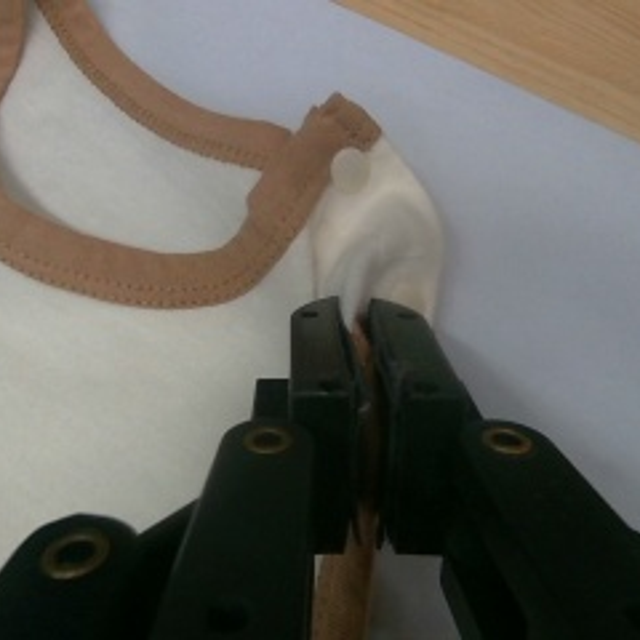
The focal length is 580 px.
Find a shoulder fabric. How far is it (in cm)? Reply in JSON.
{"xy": [385, 246], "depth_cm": 10.2}
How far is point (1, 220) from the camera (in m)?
0.130
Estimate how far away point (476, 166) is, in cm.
13.2
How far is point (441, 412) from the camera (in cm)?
7.3
